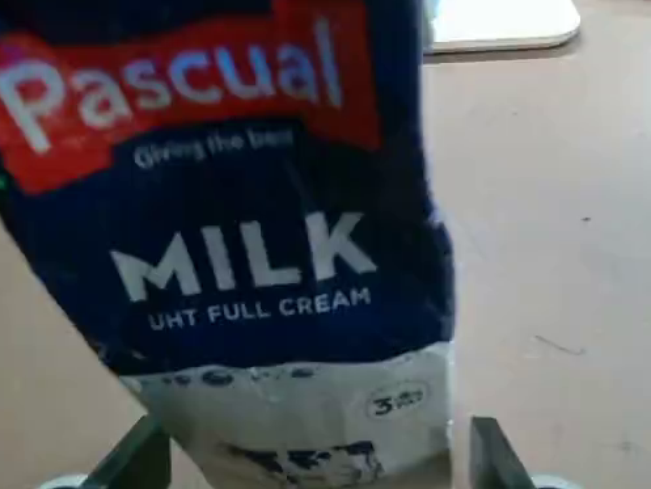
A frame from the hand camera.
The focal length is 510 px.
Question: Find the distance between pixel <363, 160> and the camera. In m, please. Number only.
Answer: 0.073

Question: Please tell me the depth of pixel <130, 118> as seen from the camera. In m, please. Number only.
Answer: 0.070

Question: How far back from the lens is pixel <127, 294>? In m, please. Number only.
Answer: 0.089

